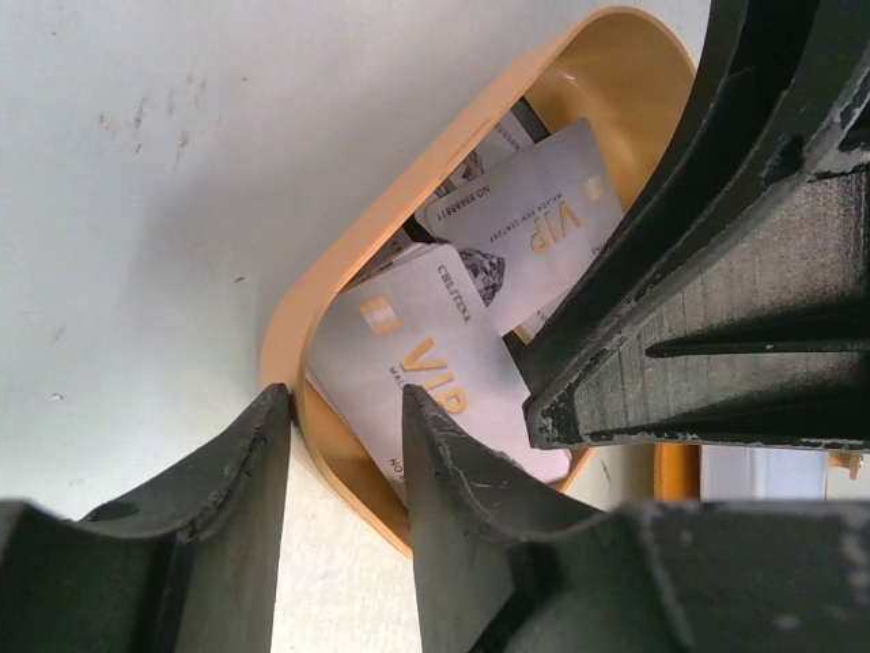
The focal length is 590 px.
Would you say the card holder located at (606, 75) is less than 7cm from the gripper's fingertips?
no
